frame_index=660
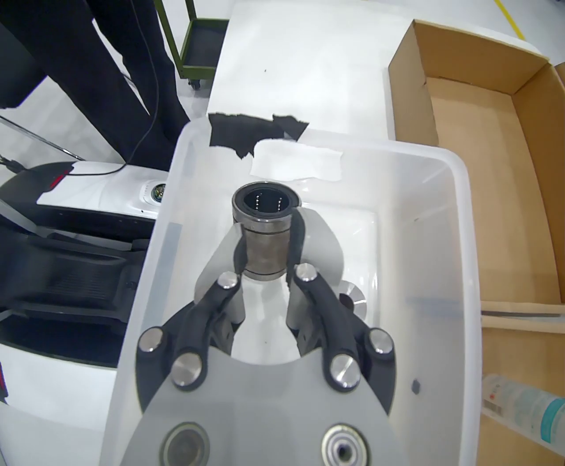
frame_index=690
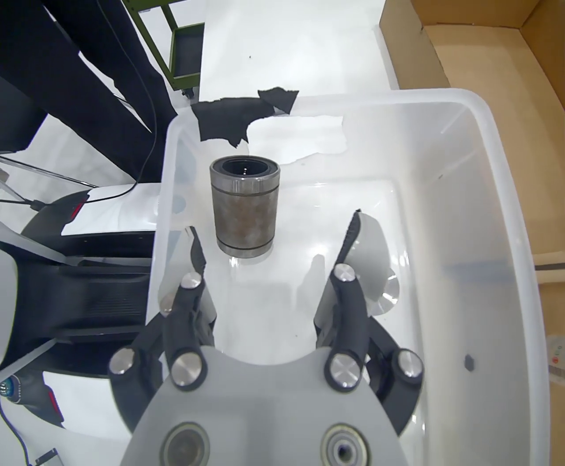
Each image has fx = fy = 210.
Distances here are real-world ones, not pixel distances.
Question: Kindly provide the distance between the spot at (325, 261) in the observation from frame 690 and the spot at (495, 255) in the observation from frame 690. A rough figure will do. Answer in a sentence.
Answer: As the crow flies, the spot at (325, 261) in the observation from frame 690 to the spot at (495, 255) in the observation from frame 690 is 0.12 meters.

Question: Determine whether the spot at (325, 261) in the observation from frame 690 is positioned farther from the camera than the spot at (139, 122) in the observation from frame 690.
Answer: No.

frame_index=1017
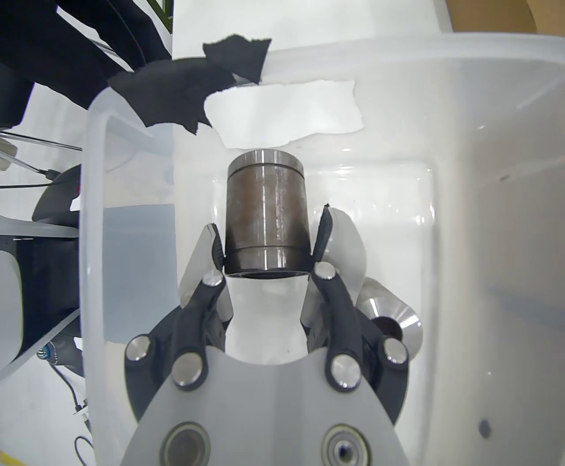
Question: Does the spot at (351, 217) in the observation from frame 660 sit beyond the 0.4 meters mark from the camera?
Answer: No.

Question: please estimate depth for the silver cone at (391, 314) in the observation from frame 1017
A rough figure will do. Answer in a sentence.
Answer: The image puts the silver cone at (391, 314) in the observation from frame 1017 at a depth of 0.10 meters.

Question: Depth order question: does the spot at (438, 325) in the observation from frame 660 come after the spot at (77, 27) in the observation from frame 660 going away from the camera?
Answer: No.

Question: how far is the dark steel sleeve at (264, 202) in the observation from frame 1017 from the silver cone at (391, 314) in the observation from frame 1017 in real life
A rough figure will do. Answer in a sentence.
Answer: The 3D distance between the silver cone at (391, 314) in the observation from frame 1017 and the dark steel sleeve at (264, 202) in the observation from frame 1017 comes to 0.08 meters.

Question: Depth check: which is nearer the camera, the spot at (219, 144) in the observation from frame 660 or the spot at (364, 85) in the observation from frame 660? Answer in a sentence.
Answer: Comparing how far the spot at (219, 144) in the observation from frame 660 and the spot at (364, 85) in the observation from frame 660 are from the camera, the nearer is the spot at (219, 144) in the observation from frame 660.

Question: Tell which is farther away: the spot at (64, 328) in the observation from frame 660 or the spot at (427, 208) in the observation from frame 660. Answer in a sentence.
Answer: Ranking the spot at (64, 328) in the observation from frame 660 and the spot at (427, 208) in the observation from frame 660 by depth, the farther comes out as the spot at (64, 328) in the observation from frame 660.

